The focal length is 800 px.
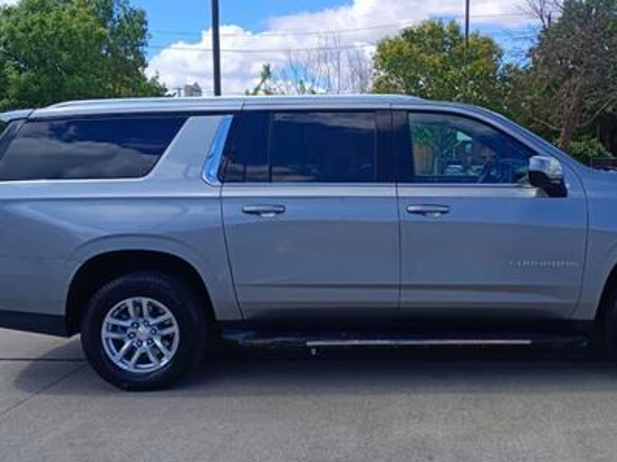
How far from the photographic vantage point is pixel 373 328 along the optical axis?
18.5 ft

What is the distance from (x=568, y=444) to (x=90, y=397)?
3.20m

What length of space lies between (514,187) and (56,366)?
12.5 ft

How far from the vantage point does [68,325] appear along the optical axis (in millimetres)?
5782

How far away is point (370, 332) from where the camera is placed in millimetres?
5560

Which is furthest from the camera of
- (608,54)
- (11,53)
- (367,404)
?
(11,53)

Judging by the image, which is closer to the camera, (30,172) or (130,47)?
(30,172)

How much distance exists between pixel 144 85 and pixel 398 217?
45957 millimetres

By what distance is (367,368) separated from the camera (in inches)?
239

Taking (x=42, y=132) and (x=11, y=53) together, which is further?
(x=11, y=53)

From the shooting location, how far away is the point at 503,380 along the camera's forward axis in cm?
562

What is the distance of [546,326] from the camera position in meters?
5.52

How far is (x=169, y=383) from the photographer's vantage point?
5661mm

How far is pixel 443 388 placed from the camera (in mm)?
5483

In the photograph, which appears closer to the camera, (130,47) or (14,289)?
(14,289)

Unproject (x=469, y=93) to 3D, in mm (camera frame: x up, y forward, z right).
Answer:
(4159, 23728, 4858)

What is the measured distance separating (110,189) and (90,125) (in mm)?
522

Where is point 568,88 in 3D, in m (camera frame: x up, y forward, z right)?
(4.64, 25.33, 8.46)

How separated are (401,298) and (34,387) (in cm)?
272

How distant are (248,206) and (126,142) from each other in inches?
39.9

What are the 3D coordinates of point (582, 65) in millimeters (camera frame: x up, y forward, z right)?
(5538, 25970, 9149)

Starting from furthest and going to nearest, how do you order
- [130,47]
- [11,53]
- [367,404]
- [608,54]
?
[130,47] → [11,53] → [608,54] → [367,404]

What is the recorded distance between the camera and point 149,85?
49.8 metres
